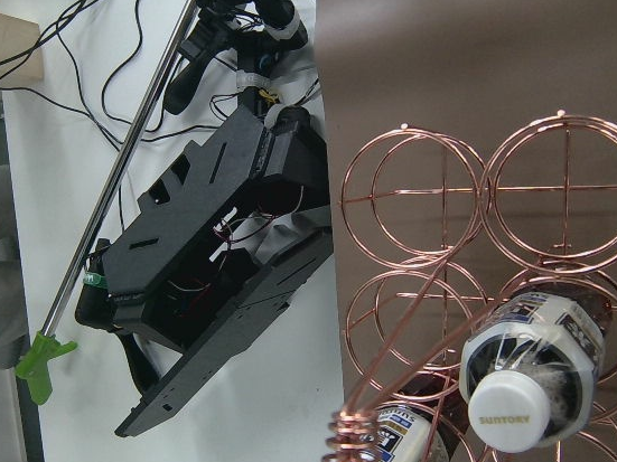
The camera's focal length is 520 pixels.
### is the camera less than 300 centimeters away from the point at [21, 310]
Yes.

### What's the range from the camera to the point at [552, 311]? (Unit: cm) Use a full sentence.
The distance from the camera to the point at [552, 311] is 26.1 centimeters.

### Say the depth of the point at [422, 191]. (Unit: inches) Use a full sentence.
The point at [422, 191] is at a depth of 17.9 inches.

